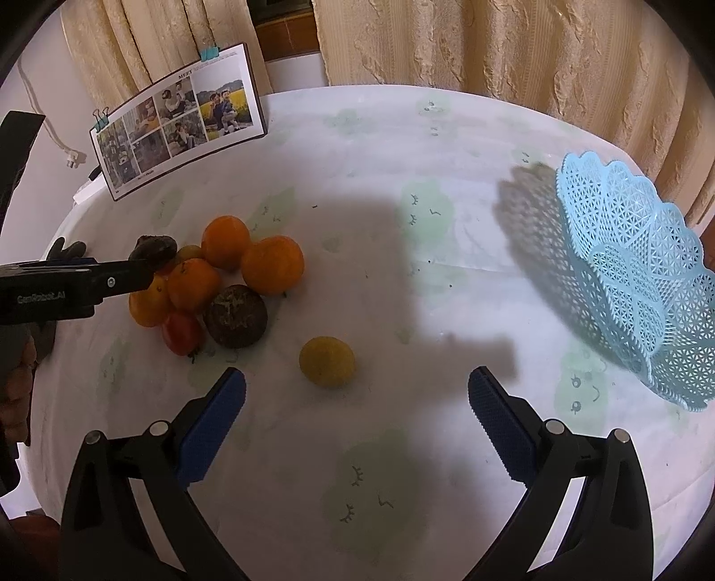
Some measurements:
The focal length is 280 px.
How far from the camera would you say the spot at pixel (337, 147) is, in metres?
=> 0.258 metres
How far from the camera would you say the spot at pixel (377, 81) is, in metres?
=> 0.485 metres
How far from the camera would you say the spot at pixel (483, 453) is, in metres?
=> 0.108 metres
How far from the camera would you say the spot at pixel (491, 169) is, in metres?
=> 0.217 metres
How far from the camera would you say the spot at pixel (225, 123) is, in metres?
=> 0.283 metres
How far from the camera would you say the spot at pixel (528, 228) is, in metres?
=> 0.177 metres
